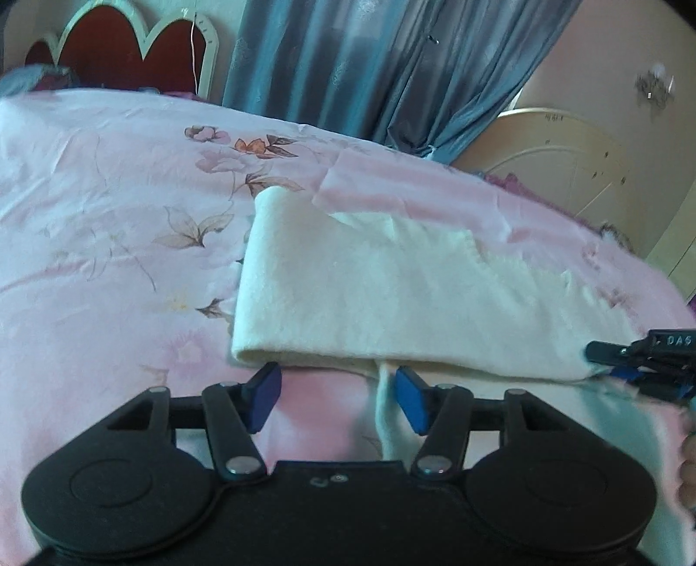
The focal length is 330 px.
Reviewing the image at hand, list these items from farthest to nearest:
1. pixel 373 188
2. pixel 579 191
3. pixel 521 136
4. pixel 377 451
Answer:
pixel 579 191
pixel 521 136
pixel 373 188
pixel 377 451

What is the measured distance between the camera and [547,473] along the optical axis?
2.00 inches

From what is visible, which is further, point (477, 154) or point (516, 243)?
point (477, 154)

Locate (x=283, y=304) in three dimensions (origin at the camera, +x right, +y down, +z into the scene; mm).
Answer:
(-28, 4, 158)

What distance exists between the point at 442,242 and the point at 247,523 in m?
0.279

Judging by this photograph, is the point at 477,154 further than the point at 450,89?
Yes

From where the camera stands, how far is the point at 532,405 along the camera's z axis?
0.276 feet

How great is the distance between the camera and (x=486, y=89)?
116.9 centimetres

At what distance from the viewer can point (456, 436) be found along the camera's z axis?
0.072 meters

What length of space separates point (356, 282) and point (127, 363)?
0.433 feet

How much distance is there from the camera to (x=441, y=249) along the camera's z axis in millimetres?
276

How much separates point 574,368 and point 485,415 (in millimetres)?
183

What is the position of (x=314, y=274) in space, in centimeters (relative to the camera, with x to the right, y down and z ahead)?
(-1.5, -1.2, 17.9)

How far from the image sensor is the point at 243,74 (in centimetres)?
113.7

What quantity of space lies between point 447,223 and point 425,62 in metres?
1.257

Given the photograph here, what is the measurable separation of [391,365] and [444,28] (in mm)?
1507

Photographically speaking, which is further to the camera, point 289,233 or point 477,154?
point 477,154

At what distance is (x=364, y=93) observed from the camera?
120.8cm

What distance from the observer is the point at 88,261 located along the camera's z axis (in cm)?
15.4

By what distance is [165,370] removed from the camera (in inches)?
5.19

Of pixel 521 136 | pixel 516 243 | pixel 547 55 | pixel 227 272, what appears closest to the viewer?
pixel 227 272

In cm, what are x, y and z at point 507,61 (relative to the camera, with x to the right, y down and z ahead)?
(76.6, -107.8, 104.8)

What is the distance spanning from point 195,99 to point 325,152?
127.5 centimetres
